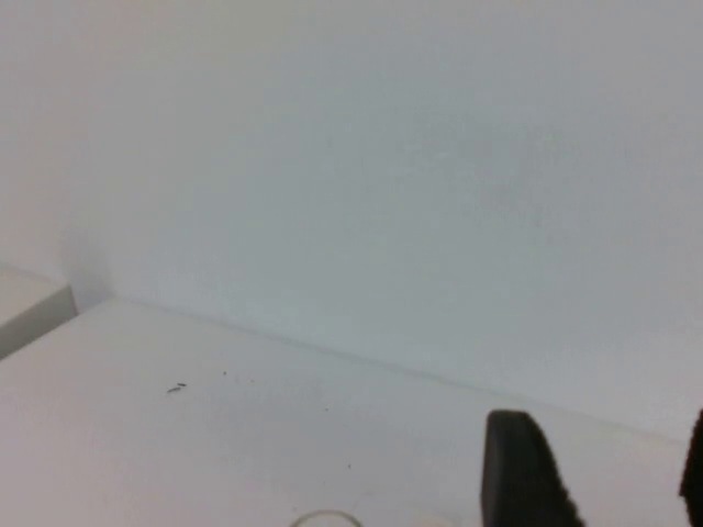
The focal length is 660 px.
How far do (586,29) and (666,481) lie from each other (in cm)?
26.1

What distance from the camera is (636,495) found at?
1.252ft

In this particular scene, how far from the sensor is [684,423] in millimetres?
423

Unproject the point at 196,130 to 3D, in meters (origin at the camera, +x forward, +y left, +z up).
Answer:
(0.481, 0.106, 0.102)

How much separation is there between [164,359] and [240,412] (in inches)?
3.61

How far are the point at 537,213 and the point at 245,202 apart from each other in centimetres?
21.0

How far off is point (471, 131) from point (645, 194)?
0.103 meters

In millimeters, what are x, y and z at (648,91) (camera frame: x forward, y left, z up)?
(350, -160, 94)

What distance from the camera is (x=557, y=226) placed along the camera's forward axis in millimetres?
402

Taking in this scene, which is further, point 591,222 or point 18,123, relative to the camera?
point 18,123

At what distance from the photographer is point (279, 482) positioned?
1.286 ft

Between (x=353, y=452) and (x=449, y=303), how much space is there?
120 millimetres

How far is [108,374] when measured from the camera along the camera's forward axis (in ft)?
1.603

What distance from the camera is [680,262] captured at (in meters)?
0.382

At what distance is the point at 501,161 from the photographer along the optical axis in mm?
398

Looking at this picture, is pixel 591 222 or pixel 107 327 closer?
pixel 591 222

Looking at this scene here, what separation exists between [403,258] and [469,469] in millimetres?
143

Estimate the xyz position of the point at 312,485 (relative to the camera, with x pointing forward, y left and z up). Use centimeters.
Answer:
(39.0, 1.8, -12.6)

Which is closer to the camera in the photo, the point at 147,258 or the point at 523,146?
the point at 523,146

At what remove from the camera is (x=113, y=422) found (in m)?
0.442

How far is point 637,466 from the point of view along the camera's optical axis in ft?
1.321
